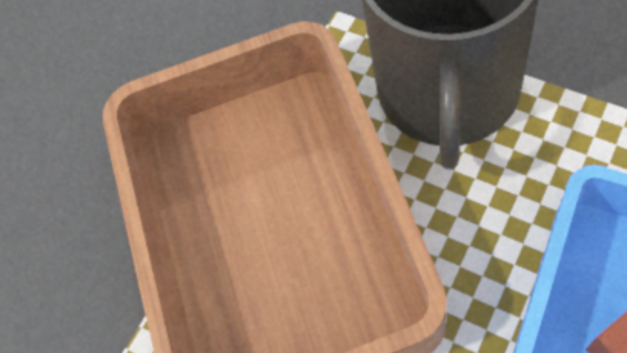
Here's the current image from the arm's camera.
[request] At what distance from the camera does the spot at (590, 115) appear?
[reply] 381 millimeters.
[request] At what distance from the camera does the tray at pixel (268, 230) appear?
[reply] 382 millimeters.
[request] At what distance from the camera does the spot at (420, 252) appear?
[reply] 320 millimeters.
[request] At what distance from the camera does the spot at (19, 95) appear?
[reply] 459 millimeters.
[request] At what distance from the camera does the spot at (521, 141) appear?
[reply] 381 millimeters.
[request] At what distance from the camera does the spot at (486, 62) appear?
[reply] 317 millimeters.
